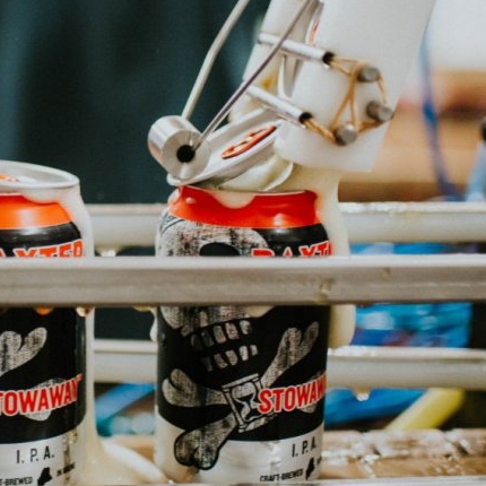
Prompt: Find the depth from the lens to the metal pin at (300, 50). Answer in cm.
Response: Approximately 49.6 cm.

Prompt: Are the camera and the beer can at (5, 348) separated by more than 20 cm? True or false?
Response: true

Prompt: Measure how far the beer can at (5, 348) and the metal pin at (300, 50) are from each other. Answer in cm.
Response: It's about 15.8 cm.

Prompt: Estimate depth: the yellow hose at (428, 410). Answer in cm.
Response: It's roughly 69.7 cm from the lens.

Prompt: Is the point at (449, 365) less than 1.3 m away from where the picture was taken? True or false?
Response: true

